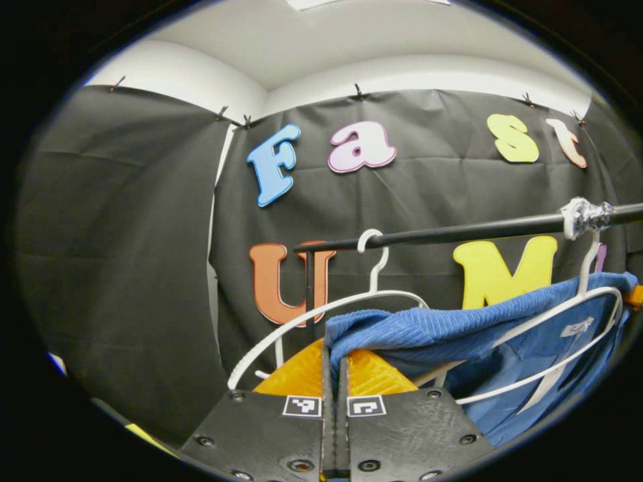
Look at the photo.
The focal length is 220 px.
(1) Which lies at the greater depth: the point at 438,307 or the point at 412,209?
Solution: point at 412,209
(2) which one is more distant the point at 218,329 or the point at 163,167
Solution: point at 218,329
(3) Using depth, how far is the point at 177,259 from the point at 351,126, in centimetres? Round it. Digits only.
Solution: 76
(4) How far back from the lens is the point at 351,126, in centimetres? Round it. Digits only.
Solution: 63
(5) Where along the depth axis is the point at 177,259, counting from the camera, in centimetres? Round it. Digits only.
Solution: 58
